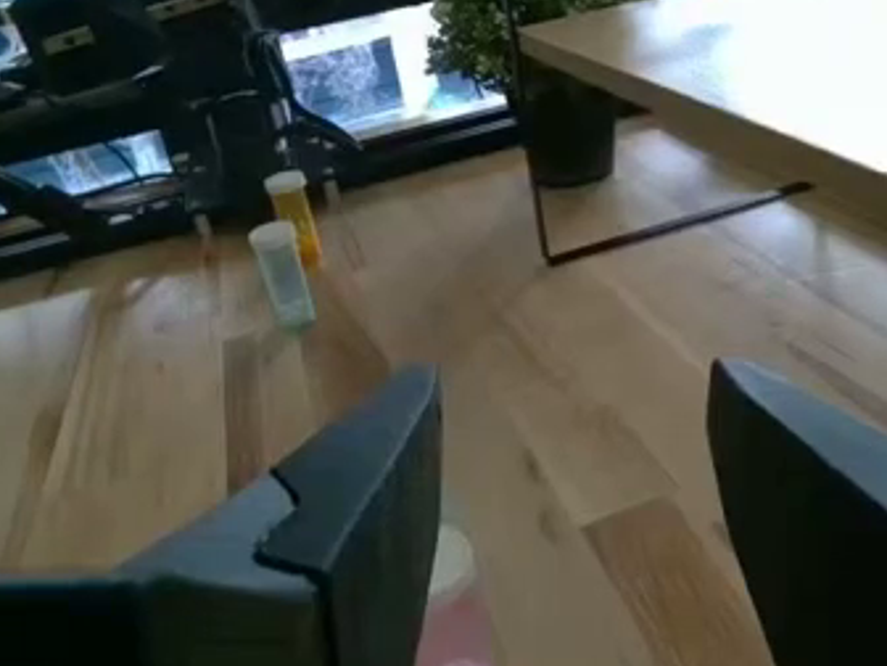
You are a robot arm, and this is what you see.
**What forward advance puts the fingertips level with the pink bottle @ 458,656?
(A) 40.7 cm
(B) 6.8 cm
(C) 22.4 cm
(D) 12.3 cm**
D

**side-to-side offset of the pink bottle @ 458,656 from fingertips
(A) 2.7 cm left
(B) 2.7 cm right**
A

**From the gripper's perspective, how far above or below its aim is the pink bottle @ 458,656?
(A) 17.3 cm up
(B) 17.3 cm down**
B

